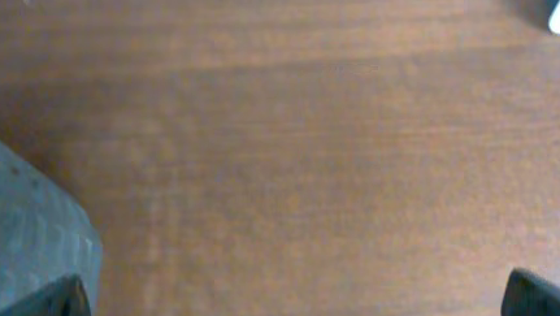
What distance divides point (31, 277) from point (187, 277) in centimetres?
12.5

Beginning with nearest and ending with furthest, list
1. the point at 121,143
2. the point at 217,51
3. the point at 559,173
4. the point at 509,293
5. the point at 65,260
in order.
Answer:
the point at 509,293
the point at 65,260
the point at 559,173
the point at 121,143
the point at 217,51

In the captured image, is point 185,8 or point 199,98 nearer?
point 199,98

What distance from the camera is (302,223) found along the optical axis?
36.1 cm

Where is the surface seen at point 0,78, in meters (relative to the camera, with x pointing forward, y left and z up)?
(0.445, 0.289, 0.082)

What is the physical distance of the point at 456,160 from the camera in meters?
0.367

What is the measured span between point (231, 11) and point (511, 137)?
0.305 metres

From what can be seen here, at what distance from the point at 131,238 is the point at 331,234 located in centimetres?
17.2

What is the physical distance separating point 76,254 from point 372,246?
0.746ft

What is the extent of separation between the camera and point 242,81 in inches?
16.40

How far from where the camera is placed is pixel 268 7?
1.464 ft

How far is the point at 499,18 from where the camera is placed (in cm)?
41.5

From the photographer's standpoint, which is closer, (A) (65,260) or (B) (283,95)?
(A) (65,260)

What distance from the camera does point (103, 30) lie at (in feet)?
1.494

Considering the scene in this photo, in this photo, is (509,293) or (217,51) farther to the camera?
(217,51)

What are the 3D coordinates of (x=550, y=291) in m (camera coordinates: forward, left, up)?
(0.079, -0.052, -0.026)

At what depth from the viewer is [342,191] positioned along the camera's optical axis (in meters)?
0.367

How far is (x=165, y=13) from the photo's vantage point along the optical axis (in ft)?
1.496

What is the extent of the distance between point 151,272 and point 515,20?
42.2cm

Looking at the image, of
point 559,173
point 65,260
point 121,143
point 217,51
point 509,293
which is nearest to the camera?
point 509,293

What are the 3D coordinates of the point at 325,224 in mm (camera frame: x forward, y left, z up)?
(358, -39, -56)

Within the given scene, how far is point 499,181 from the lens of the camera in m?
0.356

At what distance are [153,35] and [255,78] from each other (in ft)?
0.404
